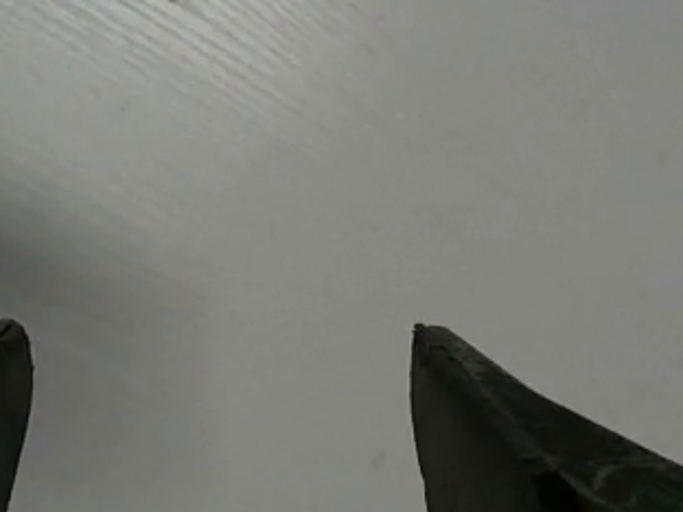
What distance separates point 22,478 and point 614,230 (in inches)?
8.83

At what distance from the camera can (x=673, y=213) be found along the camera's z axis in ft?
1.117

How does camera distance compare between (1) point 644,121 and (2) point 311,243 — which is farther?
(1) point 644,121

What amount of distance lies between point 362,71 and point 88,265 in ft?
0.335

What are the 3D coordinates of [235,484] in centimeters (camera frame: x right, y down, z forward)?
(-3.6, 7.6, 28.5)

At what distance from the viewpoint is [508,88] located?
292 mm

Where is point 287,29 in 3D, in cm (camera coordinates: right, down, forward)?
(-1.6, -6.7, 25.3)

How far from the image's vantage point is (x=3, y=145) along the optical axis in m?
0.224

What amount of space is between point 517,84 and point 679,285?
11.7cm

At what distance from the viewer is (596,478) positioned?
0.085 m

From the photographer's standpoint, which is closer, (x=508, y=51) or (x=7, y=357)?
(x=7, y=357)

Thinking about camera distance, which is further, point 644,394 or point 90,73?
point 644,394

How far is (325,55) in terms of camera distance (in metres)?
0.260

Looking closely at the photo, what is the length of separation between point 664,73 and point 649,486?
269mm

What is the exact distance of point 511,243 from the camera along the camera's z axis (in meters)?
0.310

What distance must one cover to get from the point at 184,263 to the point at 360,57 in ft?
0.271

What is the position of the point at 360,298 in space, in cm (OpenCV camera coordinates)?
(0.6, 1.4, 28.8)

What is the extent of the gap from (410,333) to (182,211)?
0.094 metres

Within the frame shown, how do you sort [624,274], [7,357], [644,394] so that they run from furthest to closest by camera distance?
1. [644,394]
2. [624,274]
3. [7,357]

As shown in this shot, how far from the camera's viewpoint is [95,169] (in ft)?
0.778

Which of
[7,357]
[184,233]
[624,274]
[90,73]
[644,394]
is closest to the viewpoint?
[7,357]

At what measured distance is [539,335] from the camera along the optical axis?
32.7cm

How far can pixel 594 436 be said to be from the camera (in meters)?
0.096
